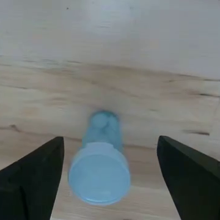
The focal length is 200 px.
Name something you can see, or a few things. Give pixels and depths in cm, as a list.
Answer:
- blue bottle (100, 162): 7.6 cm

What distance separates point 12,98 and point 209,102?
0.132 meters

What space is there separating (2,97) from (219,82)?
0.143 m

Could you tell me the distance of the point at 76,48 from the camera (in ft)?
0.408

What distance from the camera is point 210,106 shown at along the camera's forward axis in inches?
5.24

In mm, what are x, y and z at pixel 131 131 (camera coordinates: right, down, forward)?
(14, 15, 139)

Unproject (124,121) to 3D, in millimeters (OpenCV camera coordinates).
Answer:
(9, 8, 137)

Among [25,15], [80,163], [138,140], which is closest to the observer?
[80,163]

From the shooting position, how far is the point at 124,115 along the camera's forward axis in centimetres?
13.6

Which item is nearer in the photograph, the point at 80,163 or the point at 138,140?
the point at 80,163

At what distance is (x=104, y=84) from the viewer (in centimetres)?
13.0

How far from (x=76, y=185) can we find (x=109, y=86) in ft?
0.232

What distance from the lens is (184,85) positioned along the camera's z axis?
13.0 cm

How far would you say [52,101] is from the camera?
5.28 inches

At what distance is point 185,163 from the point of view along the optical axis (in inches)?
3.23

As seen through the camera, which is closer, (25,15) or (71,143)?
(25,15)

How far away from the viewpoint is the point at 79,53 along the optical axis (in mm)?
125

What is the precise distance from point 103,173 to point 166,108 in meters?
0.075
